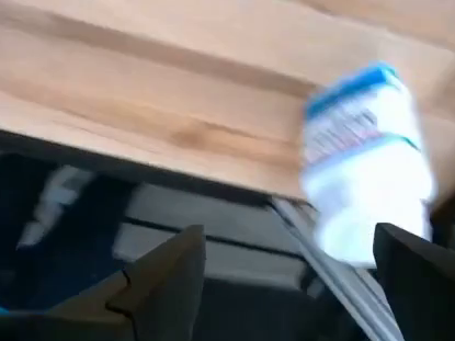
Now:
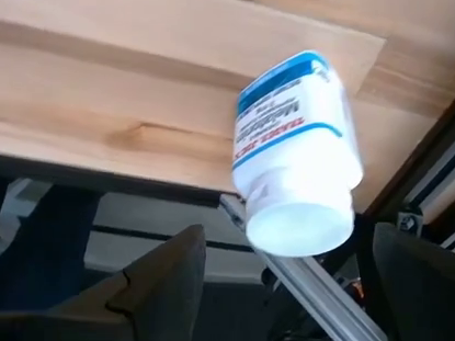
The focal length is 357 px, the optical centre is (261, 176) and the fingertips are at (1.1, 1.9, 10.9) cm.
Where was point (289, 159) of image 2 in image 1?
[362, 169]
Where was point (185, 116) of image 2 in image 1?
[253, 121]
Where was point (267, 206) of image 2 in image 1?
[339, 213]
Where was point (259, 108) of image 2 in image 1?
[332, 118]
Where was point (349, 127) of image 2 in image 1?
[420, 140]
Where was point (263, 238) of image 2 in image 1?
[336, 246]
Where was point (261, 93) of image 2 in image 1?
[333, 102]
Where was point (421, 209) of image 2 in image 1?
out of view
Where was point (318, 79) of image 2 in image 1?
[394, 92]
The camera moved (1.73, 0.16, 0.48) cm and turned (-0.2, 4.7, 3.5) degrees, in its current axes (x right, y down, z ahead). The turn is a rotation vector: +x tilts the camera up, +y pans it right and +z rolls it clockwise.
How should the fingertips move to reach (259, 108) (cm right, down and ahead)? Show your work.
Match in image 1: (332, 118)
Lens distortion: small
With the camera's turn undone = (332, 118) rotated by (0.2, -4.7, -3.5) degrees = (298, 114)
Parallax in x = 298 - 259 = 39 px
Pixels from centre = 298 - 261 = 37 px
Depth = (focal length · move right - pixels from centre · move ahead) / parallax = (357 · 1.73 - 37 · 0.48) / 39 = (617.61 - 17.76) / 39 = 599.85 / 39 = 15.4 cm
Right of the camera = (x - centre x) · depth / focal length = (259 - 261) · 15.4 / 357 = -0.1 cm
Down from the camera = (y - centre y) · depth / focal length = (108 - 176) · 15.4 / 357 = -2.9 cm
Offset = (right, down, depth) - fingertips = (-0.1, -2.9, 15.4) - (1.1, 1.9, 10.9) = (-1.2, -4.8, 4.5) cm
Between the fingers? no
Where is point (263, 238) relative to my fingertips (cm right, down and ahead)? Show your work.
Match in image 1: (336, 246)
Lens distortion: small
With the camera's turn undone = (336, 246) rotated by (0.2, -4.7, -3.5) degrees = (310, 240)
Parallax in x = 310 - 263 = 47 px
Pixels from centre = 310 - 261 = 49 px
Depth = (focal length · move right - pixels from centre · move ahead) / parallax = (357 · 1.73 - 49 · 0.48) / 47 = (617.61 - 23.52) / 47 = 594.09 / 47 = 12.6 cm
Right of the camera = (x - centre x) · depth / focal length = (263 - 261) · 12.6 / 357 = 0.1 cm
Down from the camera = (y - centre y) · depth / focal length = (238 - 176) · 12.6 / 357 = 2.2 cm
Offset = (right, down, depth) - fingertips = (0.1, 2.2, 12.6) - (1.1, 1.9, 10.9) = (-1.0, 0.3, 1.7) cm
Between the fingers? maybe
